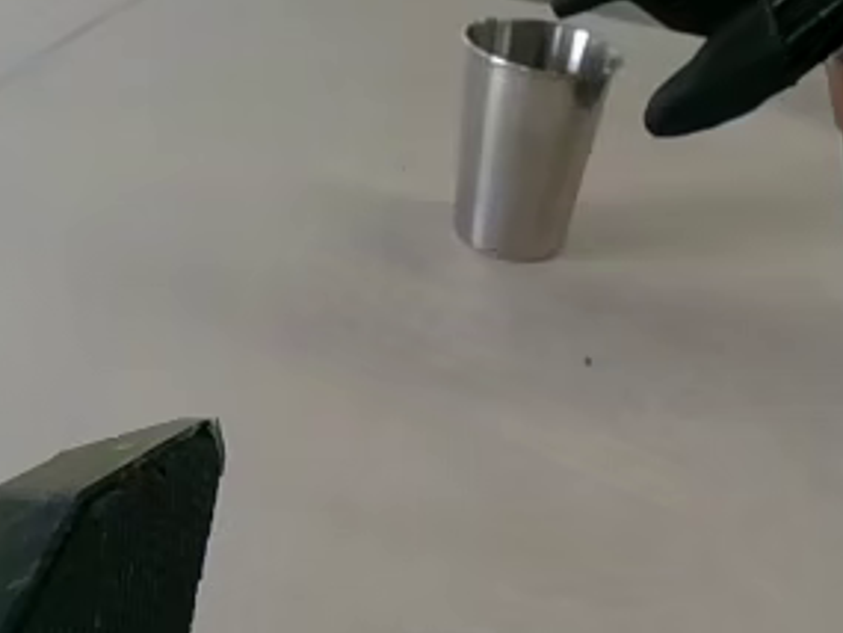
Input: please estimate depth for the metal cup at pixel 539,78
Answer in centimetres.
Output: 38.1cm
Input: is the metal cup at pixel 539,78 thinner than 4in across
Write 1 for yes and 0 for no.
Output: 1
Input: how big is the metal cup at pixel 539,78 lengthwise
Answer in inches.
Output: 3.4in
